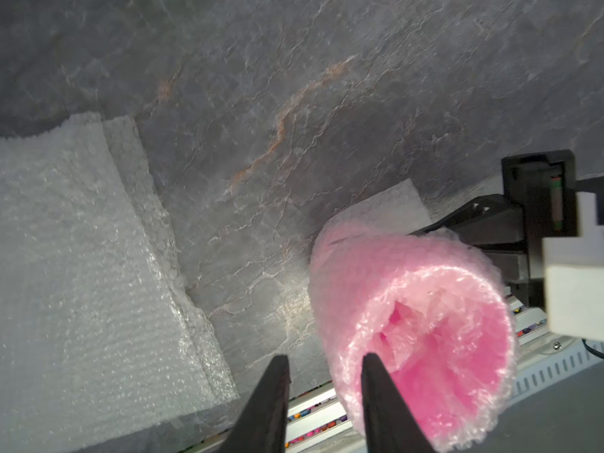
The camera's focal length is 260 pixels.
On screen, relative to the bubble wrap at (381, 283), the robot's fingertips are lower.
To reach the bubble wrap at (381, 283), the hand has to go right.
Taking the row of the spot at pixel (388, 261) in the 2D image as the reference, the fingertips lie below it.
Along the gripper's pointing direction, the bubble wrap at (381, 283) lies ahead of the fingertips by 0.031 m.
